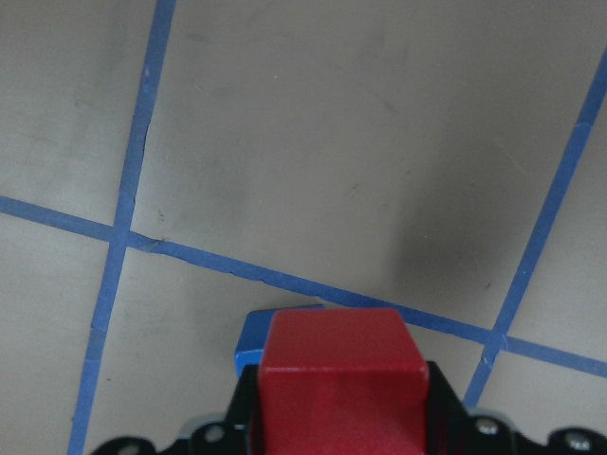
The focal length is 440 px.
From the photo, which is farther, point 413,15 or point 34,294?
point 34,294

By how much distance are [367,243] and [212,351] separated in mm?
117

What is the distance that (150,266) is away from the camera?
10.35 inches

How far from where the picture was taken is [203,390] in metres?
0.281

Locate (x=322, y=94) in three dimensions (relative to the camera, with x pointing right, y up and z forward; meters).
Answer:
(0.010, 0.073, 0.242)

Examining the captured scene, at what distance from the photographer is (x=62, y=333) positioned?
27.2cm

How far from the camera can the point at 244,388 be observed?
0.136 meters

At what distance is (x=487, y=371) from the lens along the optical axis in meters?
0.278

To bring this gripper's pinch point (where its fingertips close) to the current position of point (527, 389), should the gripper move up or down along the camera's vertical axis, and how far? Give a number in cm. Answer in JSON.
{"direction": "down", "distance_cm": 4.6}

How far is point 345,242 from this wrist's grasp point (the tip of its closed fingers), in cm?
11.2

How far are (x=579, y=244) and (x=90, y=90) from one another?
29.3 cm

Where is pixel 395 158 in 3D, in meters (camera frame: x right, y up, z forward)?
(0.051, 0.039, 0.249)

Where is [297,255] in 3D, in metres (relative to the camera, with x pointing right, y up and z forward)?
(-0.005, -0.017, 0.261)

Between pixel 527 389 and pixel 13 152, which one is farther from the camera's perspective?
pixel 527 389

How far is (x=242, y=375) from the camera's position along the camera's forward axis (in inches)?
5.70

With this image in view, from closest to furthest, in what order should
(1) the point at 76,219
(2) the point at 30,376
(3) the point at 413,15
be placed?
(3) the point at 413,15
(1) the point at 76,219
(2) the point at 30,376

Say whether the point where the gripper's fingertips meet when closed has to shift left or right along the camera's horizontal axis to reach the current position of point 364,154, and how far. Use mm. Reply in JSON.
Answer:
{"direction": "right", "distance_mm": 22}

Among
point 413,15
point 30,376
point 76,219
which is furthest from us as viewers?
point 30,376

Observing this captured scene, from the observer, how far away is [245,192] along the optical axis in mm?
253

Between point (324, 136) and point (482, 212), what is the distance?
0.102m

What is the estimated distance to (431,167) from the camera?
0.250 meters

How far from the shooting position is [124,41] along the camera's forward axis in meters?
0.235

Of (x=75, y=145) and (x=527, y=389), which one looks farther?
(x=527, y=389)

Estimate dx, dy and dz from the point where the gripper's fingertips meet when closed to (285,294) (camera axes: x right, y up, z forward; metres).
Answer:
(-0.024, 0.017, 0.107)

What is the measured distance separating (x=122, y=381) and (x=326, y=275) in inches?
5.79

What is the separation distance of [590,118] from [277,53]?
177 mm

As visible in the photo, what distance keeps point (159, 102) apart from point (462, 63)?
0.166 m
